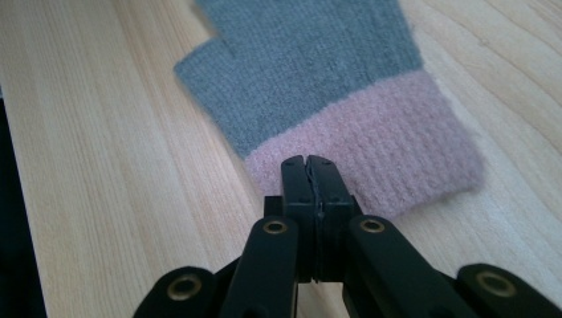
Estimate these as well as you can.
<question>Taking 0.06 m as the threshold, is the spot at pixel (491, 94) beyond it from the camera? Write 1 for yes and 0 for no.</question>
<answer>1</answer>
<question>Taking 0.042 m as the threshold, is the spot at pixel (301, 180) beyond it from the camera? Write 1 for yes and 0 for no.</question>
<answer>1</answer>
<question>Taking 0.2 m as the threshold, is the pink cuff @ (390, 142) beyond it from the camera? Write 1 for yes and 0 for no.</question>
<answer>0</answer>
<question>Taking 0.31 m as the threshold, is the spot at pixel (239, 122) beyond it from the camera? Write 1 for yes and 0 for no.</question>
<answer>0</answer>
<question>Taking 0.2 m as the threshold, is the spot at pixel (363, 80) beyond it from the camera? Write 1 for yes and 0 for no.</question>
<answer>0</answer>
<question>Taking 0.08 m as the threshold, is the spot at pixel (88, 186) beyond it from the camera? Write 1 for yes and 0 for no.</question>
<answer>1</answer>
